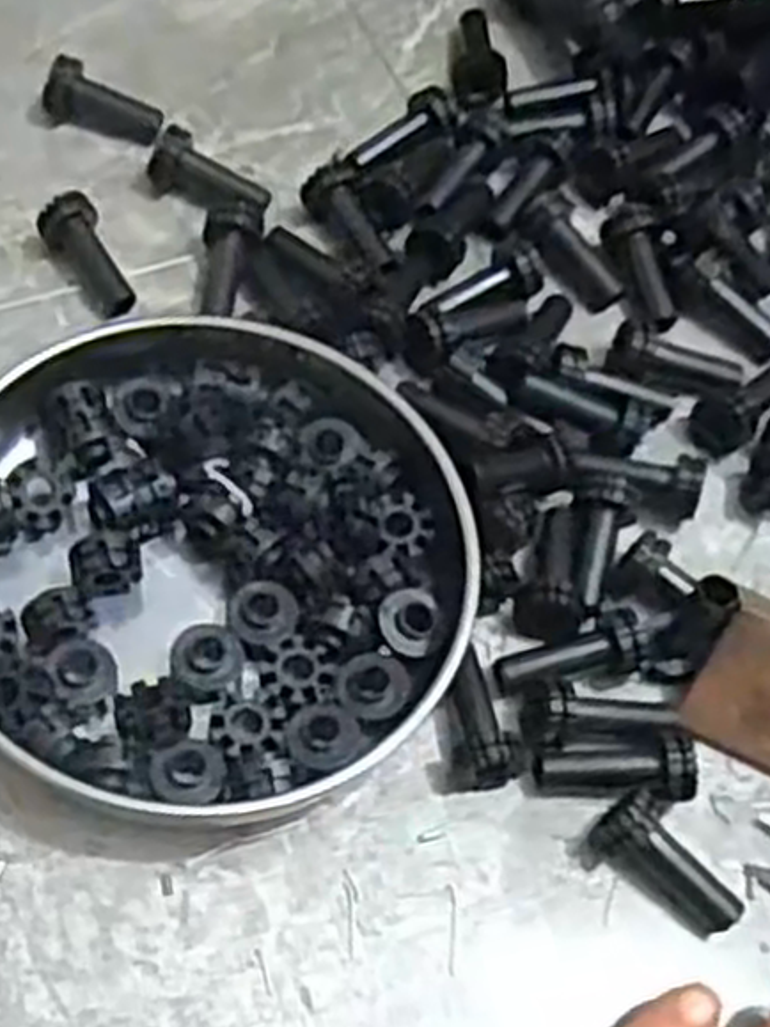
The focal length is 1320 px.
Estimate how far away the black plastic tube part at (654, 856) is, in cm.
32.2
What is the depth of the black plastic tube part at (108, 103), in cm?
41.7
